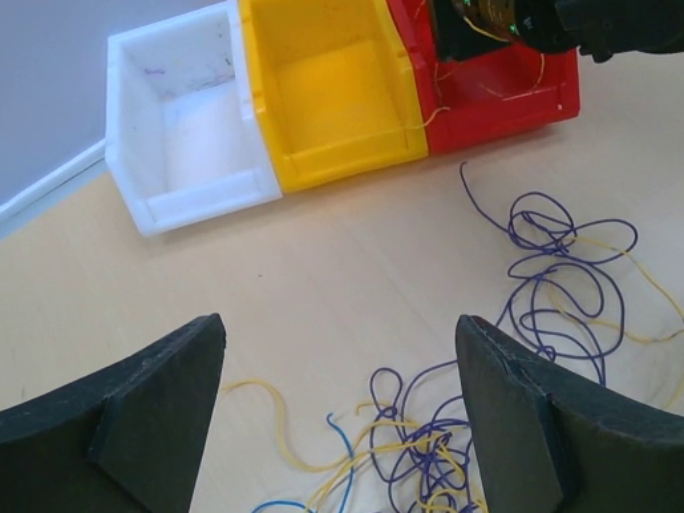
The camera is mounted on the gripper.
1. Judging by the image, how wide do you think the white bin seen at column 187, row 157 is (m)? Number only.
0.118
